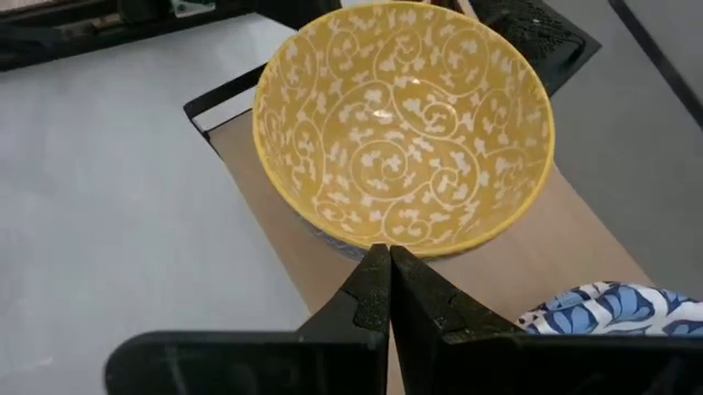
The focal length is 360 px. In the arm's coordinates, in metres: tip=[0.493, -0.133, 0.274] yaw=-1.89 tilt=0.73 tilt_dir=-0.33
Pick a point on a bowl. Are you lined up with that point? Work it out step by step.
Bowl: at (403, 120)
Where the gripper would land if it went straight down: (361, 315)
Gap right in the picture: about 0.019 m
Gap up in the picture: about 0.093 m
Picture right, in the arm's axes = (cos(yaw), sin(yaw)) = (cos(-1.89), sin(-1.89)) = (-0.314, -0.949)
Picture up, in the arm's axes = (-sin(yaw), cos(yaw)) = (0.949, -0.314)
Move = gap right * picture right + gap up * picture up = 0.019 * (-0.314, -0.949) + 0.093 * (0.949, -0.314) = (0.082, -0.047) m
New position = tip + move = (0.493, -0.133) + (0.082, -0.047) = (0.575, -0.180) m
Distance to move = sqrt(0.082^2 + (-0.047)^2) = 0.095 m
Lined up (within 0.02 m)? 0.095 >= 0.02, so no
